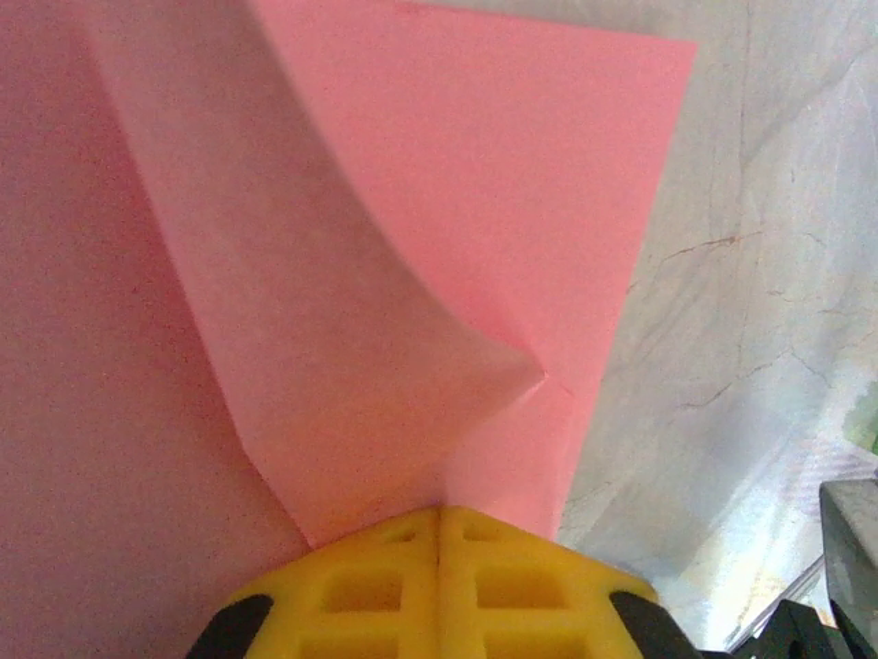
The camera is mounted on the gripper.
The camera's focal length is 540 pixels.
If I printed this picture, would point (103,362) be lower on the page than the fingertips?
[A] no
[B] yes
A
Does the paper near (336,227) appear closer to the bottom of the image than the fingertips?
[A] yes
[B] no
B
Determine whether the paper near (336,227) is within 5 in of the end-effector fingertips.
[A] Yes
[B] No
A
